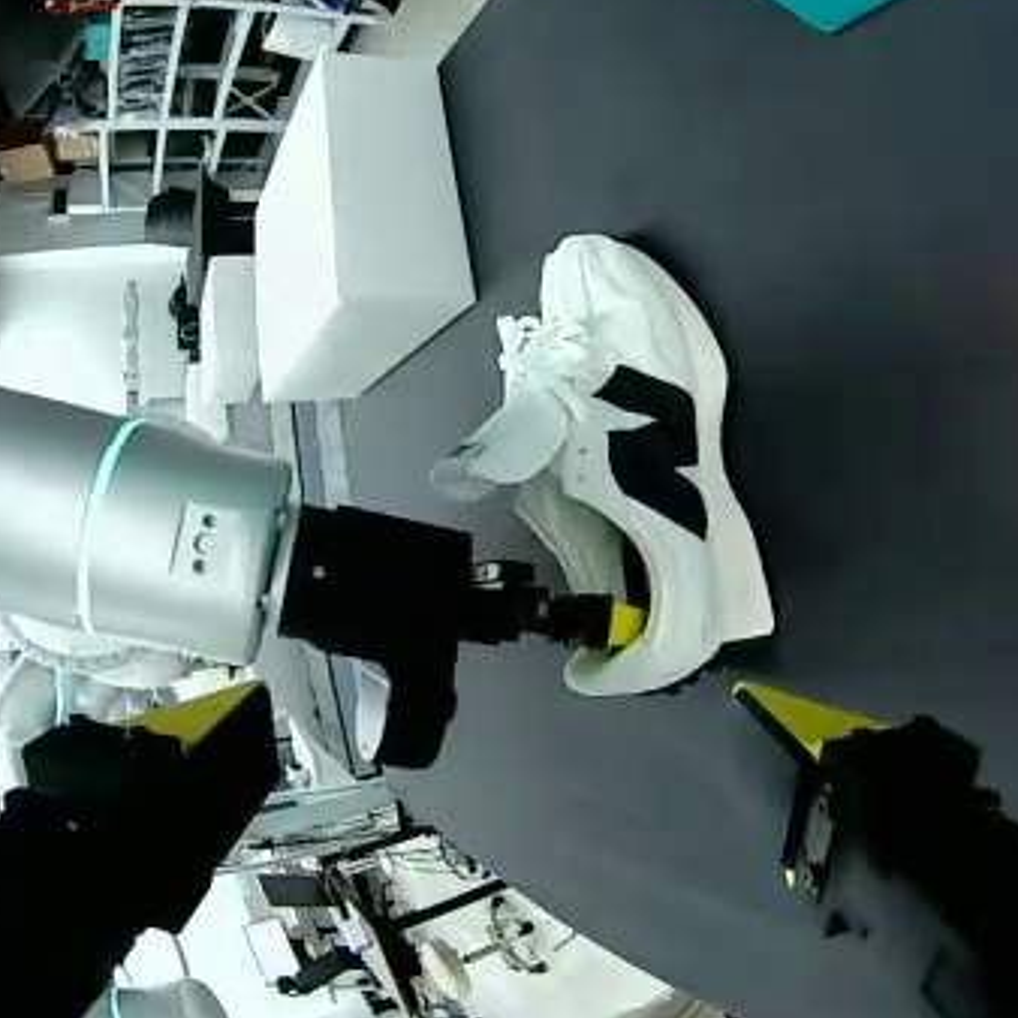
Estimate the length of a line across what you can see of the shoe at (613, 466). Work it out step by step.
Physical size ≈ 23.5 cm
Edge pixels: (515, 320), (729, 640)
Apparent size = sqrt((729 - 515)^2 + (640 - 320)^2) = 385 px
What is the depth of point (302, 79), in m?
3.403
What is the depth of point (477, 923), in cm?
266.8
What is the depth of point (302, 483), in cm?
132.1
